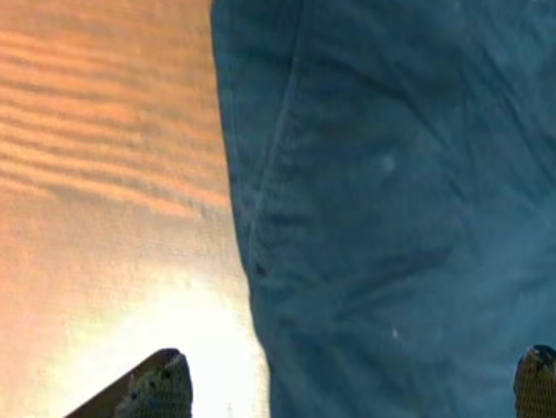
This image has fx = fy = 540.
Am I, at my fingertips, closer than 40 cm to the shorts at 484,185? yes
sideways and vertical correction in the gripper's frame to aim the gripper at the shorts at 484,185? 7.6 cm right, then 6.7 cm down
